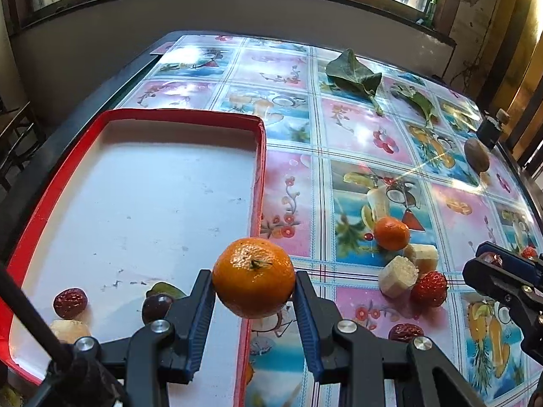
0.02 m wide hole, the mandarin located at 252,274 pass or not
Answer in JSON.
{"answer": false}

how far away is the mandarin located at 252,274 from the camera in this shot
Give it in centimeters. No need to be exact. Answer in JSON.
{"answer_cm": 9}

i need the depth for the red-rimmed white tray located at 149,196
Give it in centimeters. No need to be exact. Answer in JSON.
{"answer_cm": 23}

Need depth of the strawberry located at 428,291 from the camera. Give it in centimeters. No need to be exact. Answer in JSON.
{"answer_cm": 17}

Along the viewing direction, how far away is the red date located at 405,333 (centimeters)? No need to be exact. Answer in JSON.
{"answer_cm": 15}

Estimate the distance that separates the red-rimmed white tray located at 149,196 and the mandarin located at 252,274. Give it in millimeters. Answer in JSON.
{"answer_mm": 169}

